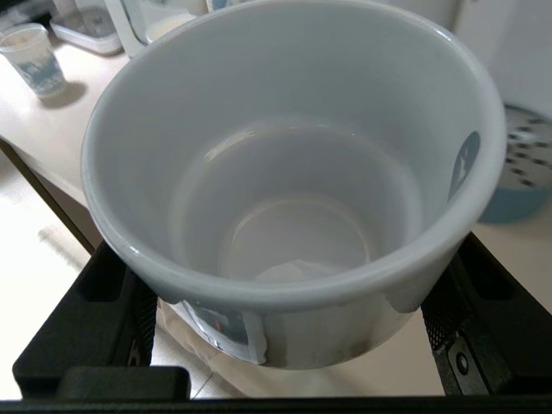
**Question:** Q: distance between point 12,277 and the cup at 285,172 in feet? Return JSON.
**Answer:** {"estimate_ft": 5.4}

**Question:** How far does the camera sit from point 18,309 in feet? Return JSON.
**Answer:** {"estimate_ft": 4.3}

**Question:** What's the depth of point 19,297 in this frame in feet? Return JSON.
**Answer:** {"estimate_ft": 4.4}

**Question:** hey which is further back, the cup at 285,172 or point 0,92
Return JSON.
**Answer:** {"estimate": "point 0,92"}

